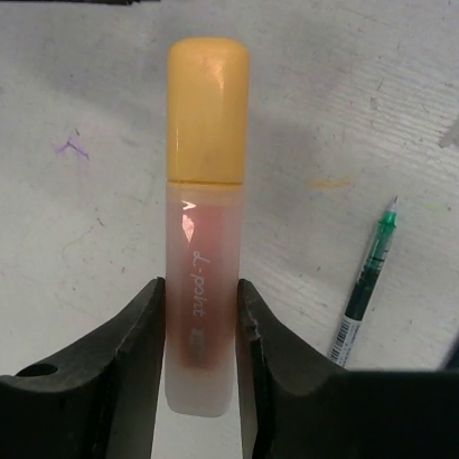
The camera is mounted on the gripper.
From this photo, how wide is the cap at <209, 68>? (in centimeters) Answer in JSON.
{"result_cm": 2.2}
how long the cap at <209, 68> is? (in centimeters) Answer in JSON.
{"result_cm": 3.8}
Camera-wise, the thin green pen or the cap at <209, 68>, which is closer? Answer in JSON.
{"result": "cap"}
